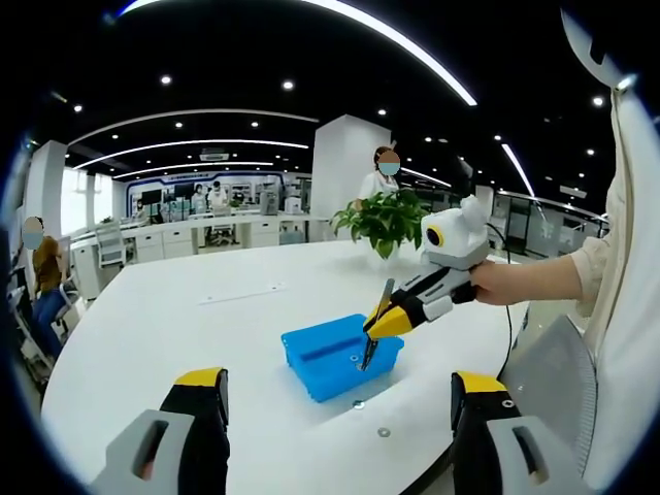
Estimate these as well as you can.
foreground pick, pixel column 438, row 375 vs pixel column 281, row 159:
pixel column 438, row 375
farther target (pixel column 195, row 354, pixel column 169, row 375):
pixel column 195, row 354
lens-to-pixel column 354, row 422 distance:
22.9 centimetres
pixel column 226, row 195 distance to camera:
488.5 centimetres
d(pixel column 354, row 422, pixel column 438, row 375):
17.1 centimetres
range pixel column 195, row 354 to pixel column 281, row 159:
579.6 centimetres
